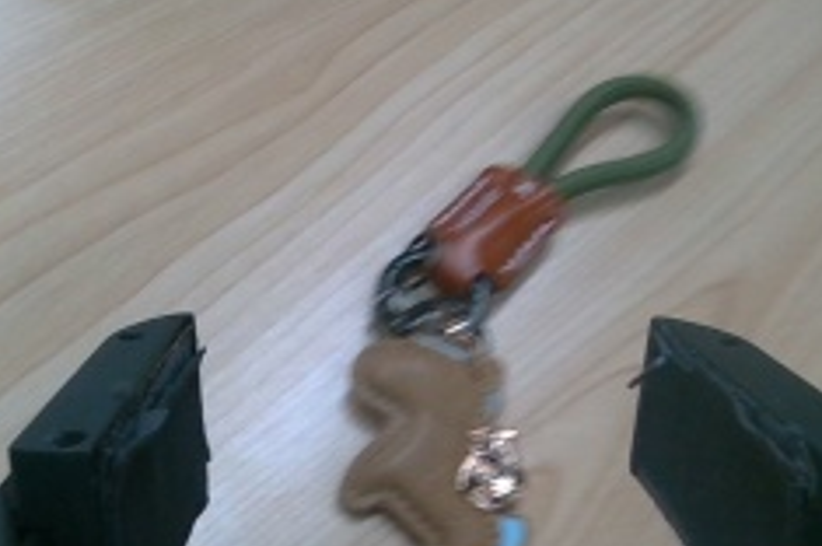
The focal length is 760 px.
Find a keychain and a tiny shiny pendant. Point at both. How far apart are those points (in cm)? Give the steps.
Keychain: pixel (431, 477), depth ≈ 16.5 cm
Tiny shiny pendant: pixel (491, 474), depth ≈ 16.7 cm
Difference in the image plane ≈ 1.3 cm
Depth difference = 16.7 − 16.5 = 0.2 cm
Straight-line distance = √(difference in the image plane² + depth difference²) = √(1.3² + 0.2²) = 1.3 cm
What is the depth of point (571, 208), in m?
0.21
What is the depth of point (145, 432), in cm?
8.3
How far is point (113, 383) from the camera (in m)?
0.09
